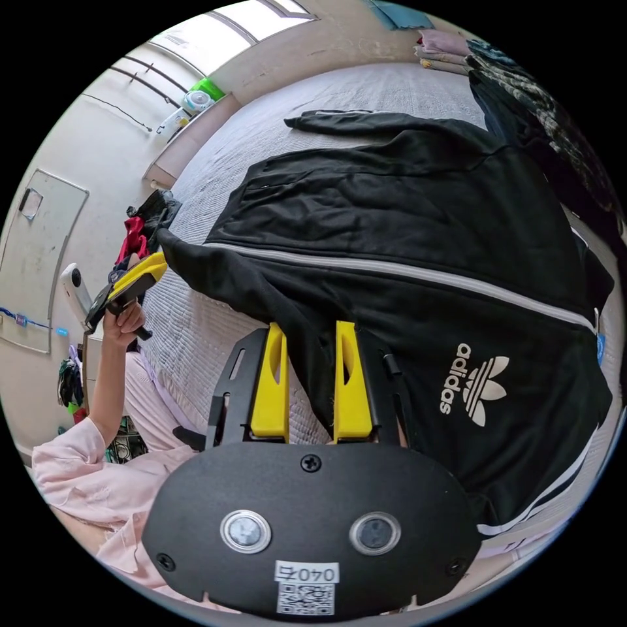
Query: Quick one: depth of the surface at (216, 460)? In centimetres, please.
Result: About 4.2 centimetres.
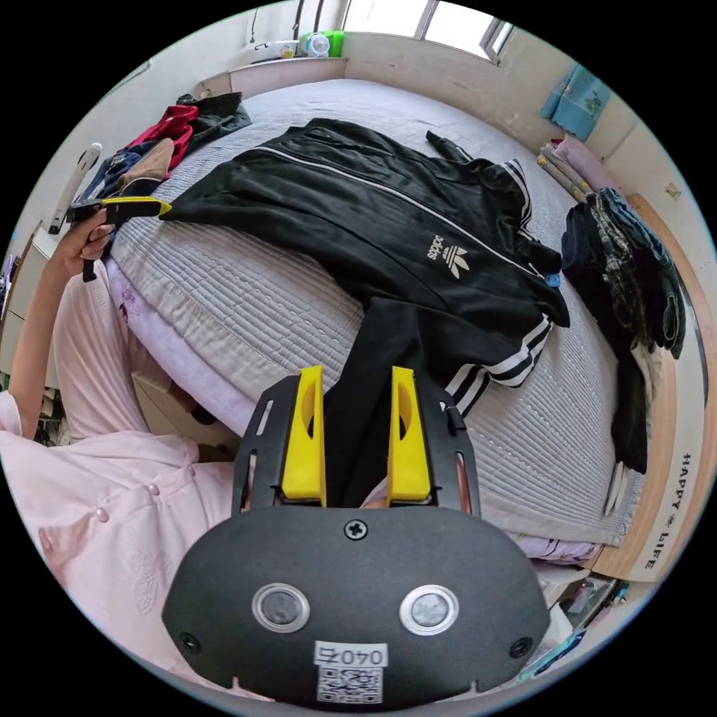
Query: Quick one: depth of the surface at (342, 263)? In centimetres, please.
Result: About 20.4 centimetres.
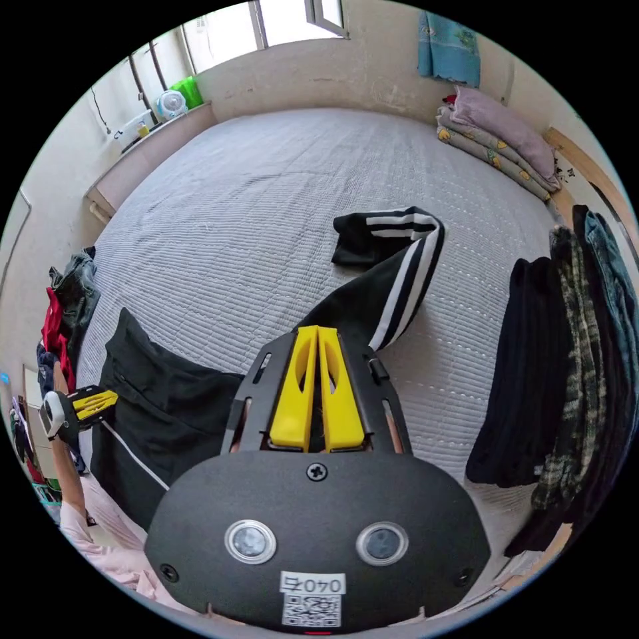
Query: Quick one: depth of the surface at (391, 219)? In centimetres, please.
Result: About 20.7 centimetres.
